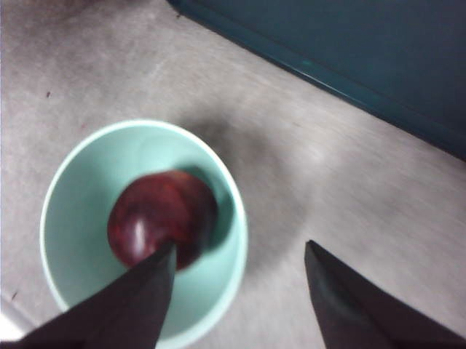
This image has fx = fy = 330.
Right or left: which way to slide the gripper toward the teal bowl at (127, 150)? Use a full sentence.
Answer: The side of the gripper that the teal bowl at (127, 150) is on is the left.
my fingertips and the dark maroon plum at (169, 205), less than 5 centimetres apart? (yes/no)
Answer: No
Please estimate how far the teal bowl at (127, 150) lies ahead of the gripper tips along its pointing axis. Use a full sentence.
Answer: Measured along the approach axis, the fingertips are short of the teal bowl at (127, 150) by 3.7 inches.
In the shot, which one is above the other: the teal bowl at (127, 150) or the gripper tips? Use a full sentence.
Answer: In the shot, the teal bowl at (127, 150) is above the gripper tips.
